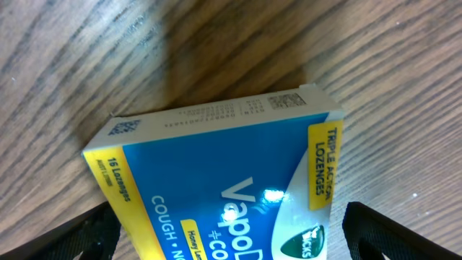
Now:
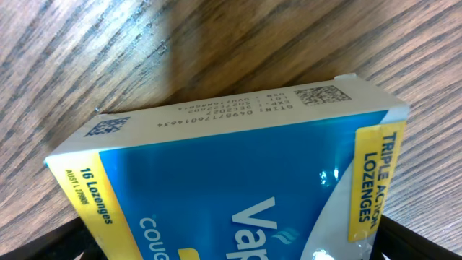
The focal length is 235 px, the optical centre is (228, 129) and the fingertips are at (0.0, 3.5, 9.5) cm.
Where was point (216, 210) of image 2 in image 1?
[208, 186]
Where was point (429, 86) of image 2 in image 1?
[374, 91]
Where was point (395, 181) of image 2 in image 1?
[355, 167]
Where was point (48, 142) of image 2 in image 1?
[70, 141]
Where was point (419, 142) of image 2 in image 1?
[371, 135]
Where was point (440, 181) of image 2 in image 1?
[391, 167]
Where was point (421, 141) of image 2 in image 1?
[372, 134]
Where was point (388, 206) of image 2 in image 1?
[351, 188]
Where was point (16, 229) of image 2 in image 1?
[39, 217]
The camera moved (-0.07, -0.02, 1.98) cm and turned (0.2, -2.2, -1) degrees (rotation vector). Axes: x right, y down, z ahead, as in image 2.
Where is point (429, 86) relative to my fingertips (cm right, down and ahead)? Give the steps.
Match in image 1: (374, 91)
Lens distortion: small
Without the rotation = (374, 91) rotated by (-0.2, 2.2, 1) degrees = (387, 94)
Disparity in x = 387 - 429 = -42 px
Pixels from centre = 387 - 228 = 159 px
Depth = (focal length * move right - pixels from centre * move ahead) / disparity = (235 * (-0.07) - 159 * 1.98) / (-42) = (-16.45 - 314.82) / (-42) = -331.27 / (-42) = 7.9 cm
Right of the camera = (x - centre x) * depth / focal length = (429 - 228) * 7.9 / 235 = 6.8 cm
Down from the camera = (y - centre y) * depth / focal length = (86 - 129) * 7.9 / 235 = -1.4 cm
Offset = (right, down, depth) - fingertips = (6.8, -1.4, 7.9) - (0.0, 3.5, 9.5) = (6.8, -4.9, -1.6) cm
Between the fingers? no
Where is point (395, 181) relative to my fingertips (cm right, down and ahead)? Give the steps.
Match in image 1: (355, 167)
Lens distortion: small
Without the rotation = (355, 167) rotated by (-0.2, 2.2, 1) degrees = (366, 171)
Disparity in x = 366 - 395 = -29 px
Pixels from centre = 366 - 228 = 138 px
Depth = (focal length * move right - pixels from centre * move ahead) / disparity = (235 * (-0.07) - 138 * 1.98) / (-29) = (-16.45 - 273.24) / (-29) = -289.69 / (-29) = 10.0 cm
Right of the camera = (x - centre x) * depth / focal length = (395 - 228) * 10.0 / 235 = 7.1 cm
Down from the camera = (y - centre y) * depth / focal length = (181 - 129) * 10.0 / 235 = 2.2 cm
Offset = (right, down, depth) - fingertips = (7.1, 2.2, 10.0) - (0.0, 3.5, 9.5) = (7.1, -1.3, 0.5) cm
Between the fingers? no
